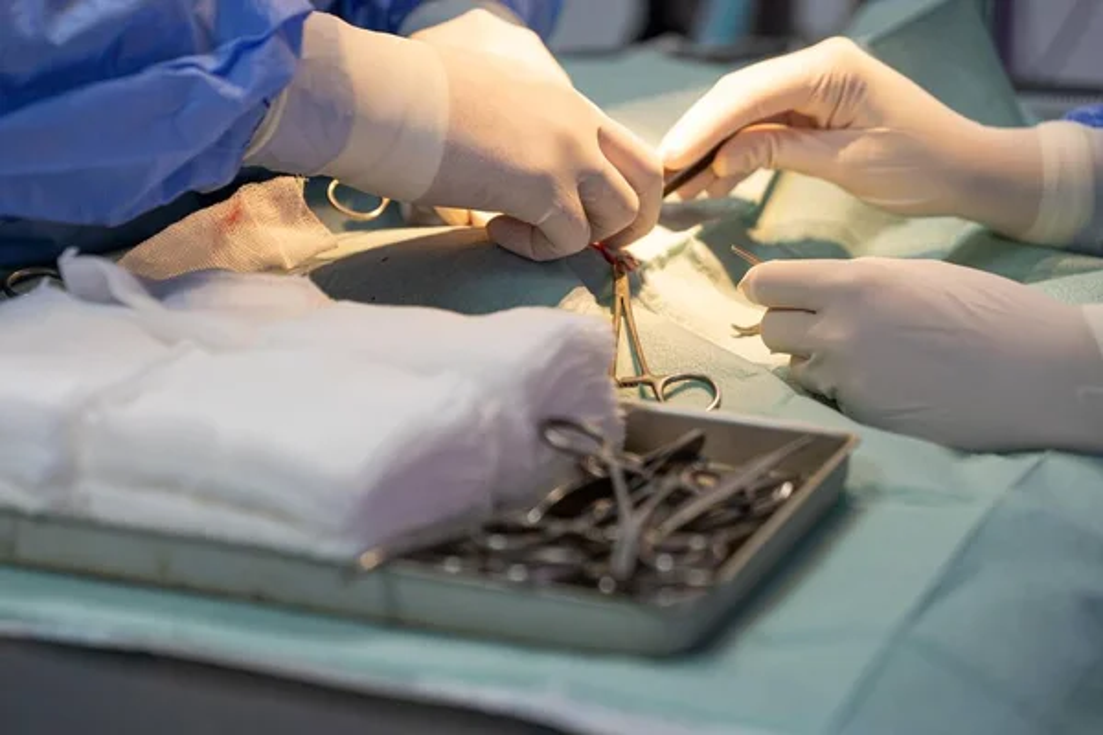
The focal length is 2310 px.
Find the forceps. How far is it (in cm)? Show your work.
Pixel: (638, 348)
Edges: (613, 263), (706, 410)
Size in the image = sqrt((706 - 613)^2 + (410 - 263)^2) = 174 px
Real size ≈ 8.1 cm
Distance from the camera = focal length * real size / size in the image = 2310 * 8.1 / 174 = 107.5 cm
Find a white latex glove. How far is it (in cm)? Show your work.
Pixel: (886, 146)
Edges: (695, 105), (1092, 190)
Size in the image = sqrt((1092 - 695)^2 + (190 - 105)^2) = 406 px
Real size ≈ 21.9 cm
Distance from the camera = focal length * real size / size in the image = 2310 * 21.9 / 406 = 124.6 cm
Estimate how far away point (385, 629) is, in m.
0.799
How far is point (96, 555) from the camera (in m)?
0.837
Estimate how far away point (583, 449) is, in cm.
86.0
